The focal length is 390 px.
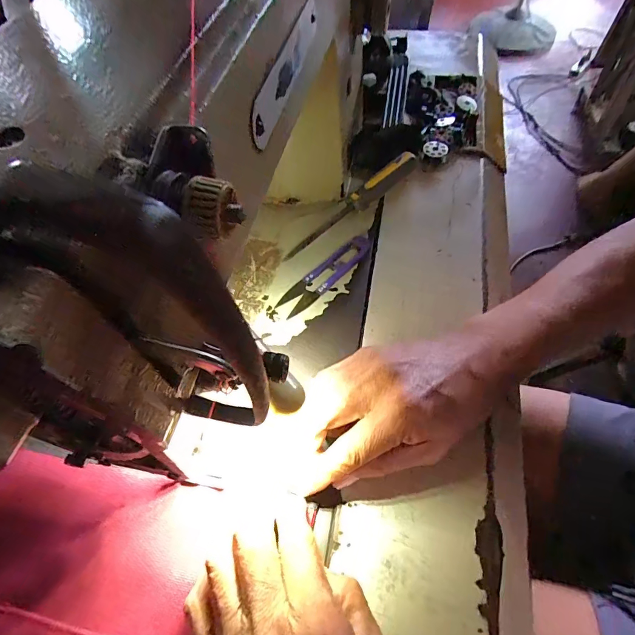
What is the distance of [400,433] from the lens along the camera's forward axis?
0.697ft

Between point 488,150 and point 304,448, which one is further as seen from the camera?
point 488,150

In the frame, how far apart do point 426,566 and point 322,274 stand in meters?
0.22

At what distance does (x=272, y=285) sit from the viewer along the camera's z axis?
13.33 inches

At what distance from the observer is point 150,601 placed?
0.22m

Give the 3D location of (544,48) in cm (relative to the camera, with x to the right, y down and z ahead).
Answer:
(109.6, -130.2, 189.3)

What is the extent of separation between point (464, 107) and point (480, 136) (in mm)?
52

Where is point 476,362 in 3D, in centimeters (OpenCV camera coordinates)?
(9.9, 2.8, 24.3)

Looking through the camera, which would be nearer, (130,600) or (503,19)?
(130,600)

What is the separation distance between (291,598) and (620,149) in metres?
1.91

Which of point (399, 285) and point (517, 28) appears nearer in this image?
point (399, 285)

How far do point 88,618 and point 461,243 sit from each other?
1.215 feet

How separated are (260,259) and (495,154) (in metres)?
0.28

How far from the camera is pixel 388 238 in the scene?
14.01 inches

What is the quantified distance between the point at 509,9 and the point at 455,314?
7.437 feet

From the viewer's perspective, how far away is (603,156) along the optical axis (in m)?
1.49

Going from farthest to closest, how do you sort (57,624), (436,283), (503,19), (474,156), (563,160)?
(503,19) → (563,160) → (474,156) → (436,283) → (57,624)

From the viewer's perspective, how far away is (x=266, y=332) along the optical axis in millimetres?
313

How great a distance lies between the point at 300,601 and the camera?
17.1cm

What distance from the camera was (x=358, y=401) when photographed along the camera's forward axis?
22.2cm

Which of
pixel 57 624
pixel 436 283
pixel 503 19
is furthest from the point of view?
pixel 503 19

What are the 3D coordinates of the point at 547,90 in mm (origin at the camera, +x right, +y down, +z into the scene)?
(1038, -1024, 1764)

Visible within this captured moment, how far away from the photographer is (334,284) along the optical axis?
1.100 ft
